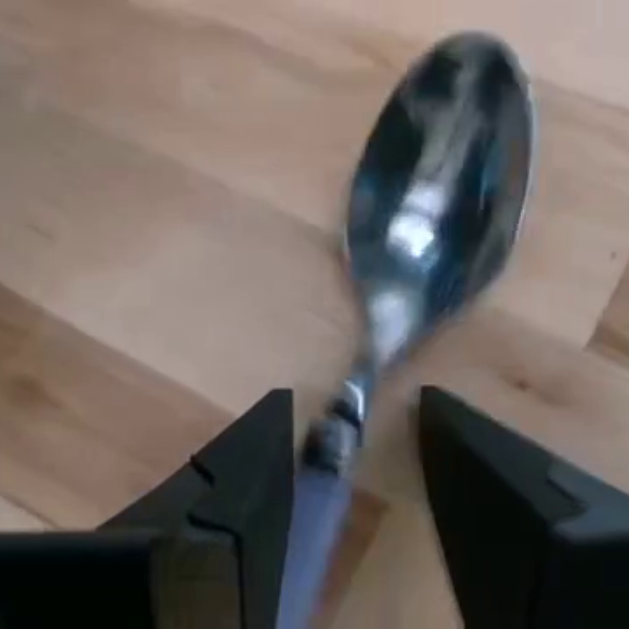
fingers to the spoon at (446,135) how far

Approx. 2 in.

